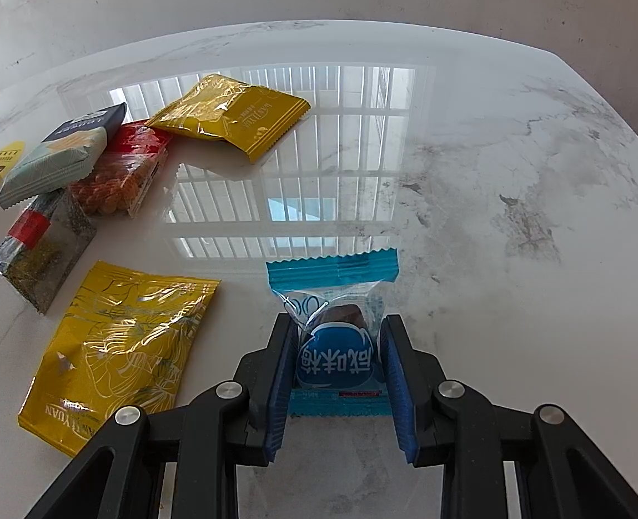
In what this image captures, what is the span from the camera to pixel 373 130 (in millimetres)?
212

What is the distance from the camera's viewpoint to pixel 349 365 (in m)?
0.102

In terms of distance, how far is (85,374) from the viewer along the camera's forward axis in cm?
9.8

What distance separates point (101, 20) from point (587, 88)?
4.363 feet

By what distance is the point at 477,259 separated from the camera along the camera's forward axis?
0.149 metres

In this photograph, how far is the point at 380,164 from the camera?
19.1 cm

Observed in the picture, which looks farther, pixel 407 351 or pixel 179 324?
pixel 179 324

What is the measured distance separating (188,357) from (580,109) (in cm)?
39.2

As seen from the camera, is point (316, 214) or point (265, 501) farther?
point (316, 214)

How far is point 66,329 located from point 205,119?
14.7 cm

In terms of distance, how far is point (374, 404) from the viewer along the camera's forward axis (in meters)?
0.106

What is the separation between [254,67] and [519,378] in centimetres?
32.5

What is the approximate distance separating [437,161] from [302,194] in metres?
0.085

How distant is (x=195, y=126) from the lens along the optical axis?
19.4cm

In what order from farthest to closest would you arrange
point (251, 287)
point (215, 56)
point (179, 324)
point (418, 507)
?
point (215, 56), point (251, 287), point (179, 324), point (418, 507)

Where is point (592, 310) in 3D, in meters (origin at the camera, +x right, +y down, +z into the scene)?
(0.133, 0.028, 0.127)

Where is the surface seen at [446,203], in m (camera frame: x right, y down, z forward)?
(0.068, -0.030, 0.171)

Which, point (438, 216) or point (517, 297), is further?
point (438, 216)

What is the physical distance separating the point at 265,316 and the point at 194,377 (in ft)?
0.126

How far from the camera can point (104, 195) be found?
163 mm

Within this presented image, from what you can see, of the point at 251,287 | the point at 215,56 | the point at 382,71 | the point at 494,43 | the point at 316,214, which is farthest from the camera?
the point at 494,43

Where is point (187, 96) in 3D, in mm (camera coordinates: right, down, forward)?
(-100, -120, 222)

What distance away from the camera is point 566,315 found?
0.417 ft
